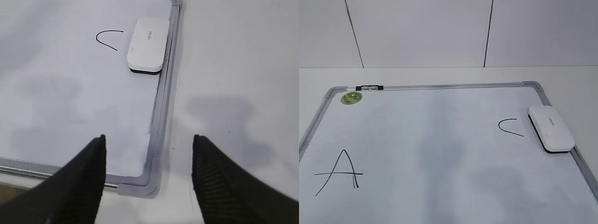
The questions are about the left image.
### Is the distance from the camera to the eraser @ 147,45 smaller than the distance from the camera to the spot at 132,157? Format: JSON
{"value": false}

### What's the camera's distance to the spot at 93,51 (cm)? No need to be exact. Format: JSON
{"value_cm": 43}

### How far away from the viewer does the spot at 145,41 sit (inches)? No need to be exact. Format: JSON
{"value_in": 16}

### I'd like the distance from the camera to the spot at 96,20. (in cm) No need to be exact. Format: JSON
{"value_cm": 48}

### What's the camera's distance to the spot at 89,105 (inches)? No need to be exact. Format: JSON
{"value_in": 14}

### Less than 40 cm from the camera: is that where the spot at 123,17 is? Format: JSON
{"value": false}

